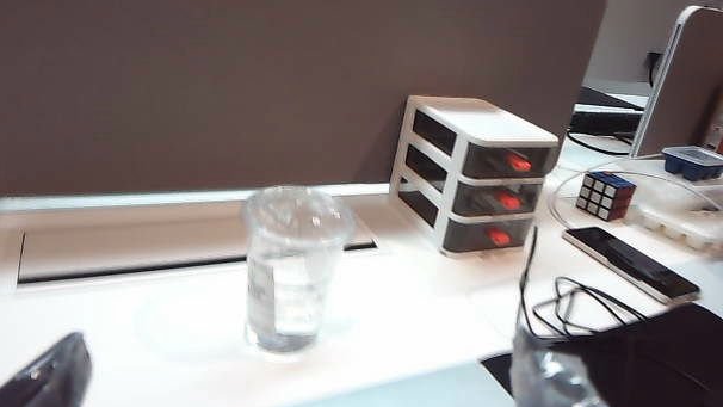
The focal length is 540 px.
1. how far left-right is the cup seen at (295, 264) relative to the hand
Answer in cm.
3.7 centimeters to the left
2. if the hand moves 12 centimeters straight ahead, does it still fall short of the cup seen at (295, 264)
Yes
